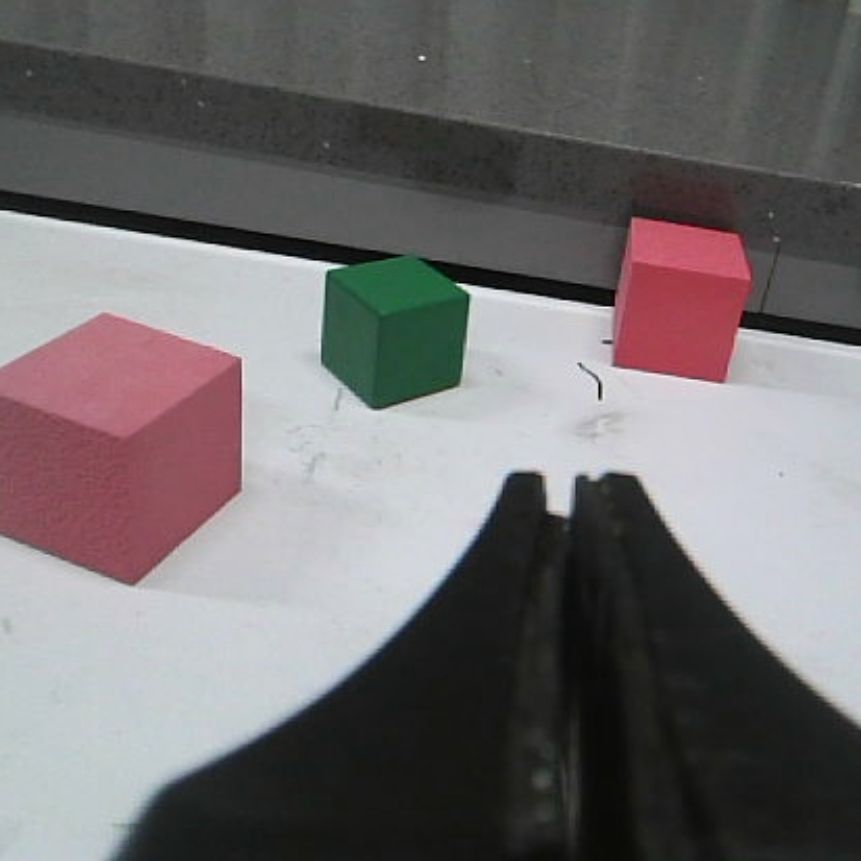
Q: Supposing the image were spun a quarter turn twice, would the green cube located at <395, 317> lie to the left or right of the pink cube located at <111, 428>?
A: Left
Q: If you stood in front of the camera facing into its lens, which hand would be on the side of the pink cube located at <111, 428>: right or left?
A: Right
